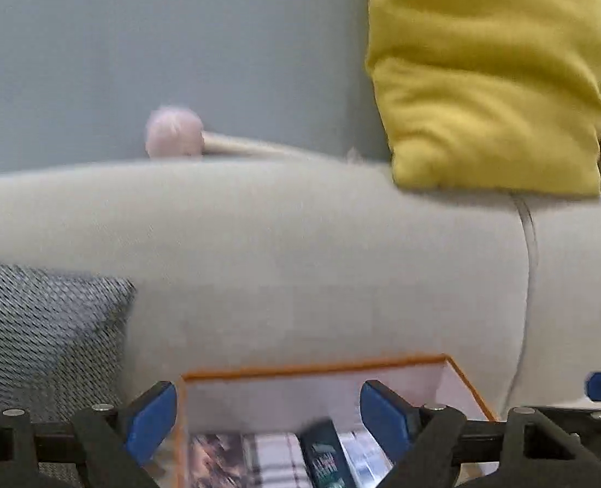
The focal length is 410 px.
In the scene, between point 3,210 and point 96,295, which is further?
point 3,210

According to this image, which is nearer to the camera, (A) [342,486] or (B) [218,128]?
(A) [342,486]

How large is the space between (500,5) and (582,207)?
311 millimetres

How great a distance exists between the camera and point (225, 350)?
1.259 feet

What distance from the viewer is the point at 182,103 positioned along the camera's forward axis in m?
0.479

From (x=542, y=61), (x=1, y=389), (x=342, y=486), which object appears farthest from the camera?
(x=542, y=61)

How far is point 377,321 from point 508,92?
31.2cm

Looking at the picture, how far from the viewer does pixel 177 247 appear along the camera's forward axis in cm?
37.1

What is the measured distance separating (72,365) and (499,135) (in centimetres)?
48.3

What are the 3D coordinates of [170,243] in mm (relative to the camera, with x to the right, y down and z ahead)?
(-121, -2, 370)

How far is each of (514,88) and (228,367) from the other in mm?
454

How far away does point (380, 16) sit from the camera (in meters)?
0.426

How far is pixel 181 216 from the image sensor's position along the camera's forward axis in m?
0.375

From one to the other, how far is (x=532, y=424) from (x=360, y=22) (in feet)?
1.689

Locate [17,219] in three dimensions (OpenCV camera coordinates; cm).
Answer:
(-28.3, -3.3, 34.3)

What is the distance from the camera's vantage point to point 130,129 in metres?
0.479

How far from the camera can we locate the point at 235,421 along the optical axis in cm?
38.8

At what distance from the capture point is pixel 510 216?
0.459 metres

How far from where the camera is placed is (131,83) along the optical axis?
1.499 feet

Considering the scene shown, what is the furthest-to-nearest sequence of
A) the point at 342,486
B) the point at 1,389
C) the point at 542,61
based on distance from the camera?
1. the point at 542,61
2. the point at 342,486
3. the point at 1,389

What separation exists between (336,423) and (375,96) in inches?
16.02

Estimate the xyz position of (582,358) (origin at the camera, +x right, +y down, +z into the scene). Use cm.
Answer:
(43.0, 15.6, 49.2)

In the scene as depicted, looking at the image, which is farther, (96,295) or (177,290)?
(177,290)
